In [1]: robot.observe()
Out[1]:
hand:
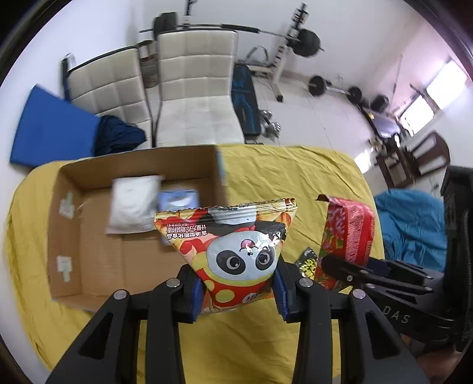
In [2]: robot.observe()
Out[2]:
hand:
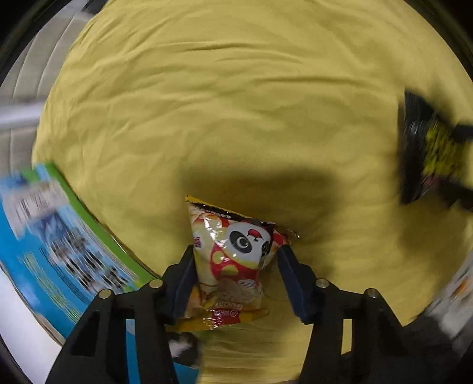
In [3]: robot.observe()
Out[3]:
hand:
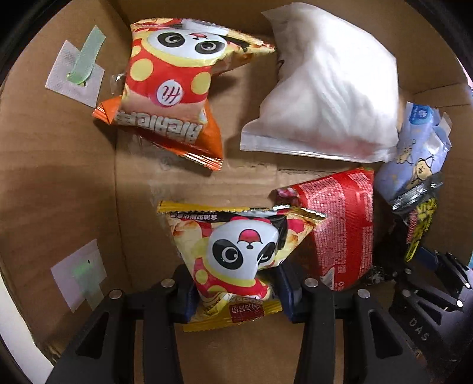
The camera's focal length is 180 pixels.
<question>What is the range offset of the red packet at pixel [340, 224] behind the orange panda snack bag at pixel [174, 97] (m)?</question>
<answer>0.043 meters.</answer>
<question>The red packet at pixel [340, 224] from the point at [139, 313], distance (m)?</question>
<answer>0.128 meters.</answer>
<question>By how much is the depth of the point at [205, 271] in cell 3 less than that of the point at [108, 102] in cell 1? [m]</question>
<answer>0.538 meters.</answer>
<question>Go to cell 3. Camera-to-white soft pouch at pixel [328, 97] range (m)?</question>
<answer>0.072 meters.</answer>
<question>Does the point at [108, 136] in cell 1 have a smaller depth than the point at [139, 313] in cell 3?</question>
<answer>No.</answer>
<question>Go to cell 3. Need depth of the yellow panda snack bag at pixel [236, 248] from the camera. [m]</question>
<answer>0.072 meters.</answer>
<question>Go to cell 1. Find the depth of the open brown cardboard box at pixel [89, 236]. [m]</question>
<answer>0.289 meters.</answer>
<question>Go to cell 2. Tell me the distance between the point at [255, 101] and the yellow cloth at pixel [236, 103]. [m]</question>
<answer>0.009 meters.</answer>
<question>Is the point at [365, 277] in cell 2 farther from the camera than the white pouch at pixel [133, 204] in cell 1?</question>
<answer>No.</answer>
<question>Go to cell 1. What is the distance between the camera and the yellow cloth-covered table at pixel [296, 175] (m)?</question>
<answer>0.441 meters.</answer>
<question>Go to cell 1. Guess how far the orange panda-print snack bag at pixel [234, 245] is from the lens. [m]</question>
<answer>0.090 meters.</answer>
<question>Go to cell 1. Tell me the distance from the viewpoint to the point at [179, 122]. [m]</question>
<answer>0.825 meters.</answer>
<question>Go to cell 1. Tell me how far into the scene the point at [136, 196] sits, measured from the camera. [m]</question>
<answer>0.287 meters.</answer>
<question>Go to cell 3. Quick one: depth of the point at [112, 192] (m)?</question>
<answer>0.108 meters.</answer>
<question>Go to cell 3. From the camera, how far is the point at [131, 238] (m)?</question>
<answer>0.119 meters.</answer>
